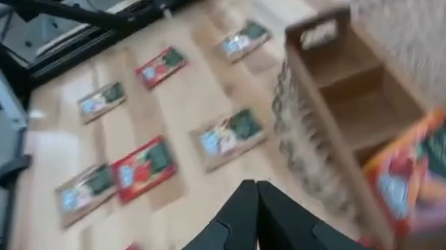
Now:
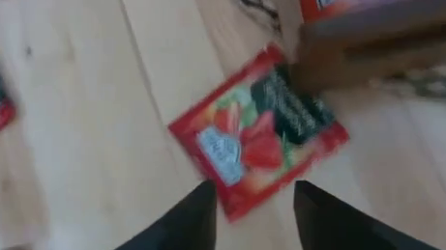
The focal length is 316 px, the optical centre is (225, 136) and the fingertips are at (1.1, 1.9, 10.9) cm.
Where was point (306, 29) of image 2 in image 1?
[399, 242]
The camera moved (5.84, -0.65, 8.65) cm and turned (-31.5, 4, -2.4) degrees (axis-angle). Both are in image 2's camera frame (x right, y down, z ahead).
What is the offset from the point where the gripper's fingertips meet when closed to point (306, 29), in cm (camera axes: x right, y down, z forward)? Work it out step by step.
Same point in image 1: (399, 242)
Lens distortion: small
Corrected for the turn = (399, 242) rotated by (31.5, -4, 2.4) degrees = (365, 69)
Disparity in x = 365 - 306 = 59 px
Pixels from centre = 365 - 225 = 140 px
Depth = (focal length · move right - pixels from centre · move ahead) / disparity = (316 · 5.84 - 140 · 8.65) / 59 = (1845.44 - 1211) / 59 = 634.44 / 59 = 10.8 cm
Right of the camera = (x - centre x) · depth / focal length = (306 - 225) · 10.8 / 316 = 2.8 cm
Down from the camera = (y - centre y) · depth / focal length = (29 - 136) · 10.8 / 316 = -3.7 cm
Offset = (right, down, depth) - fingertips = (2.8, -3.7, 10.8) - (1.1, 1.9, 10.9) = (1.7, -5.6, -0.1) cm
Between the fingers? no
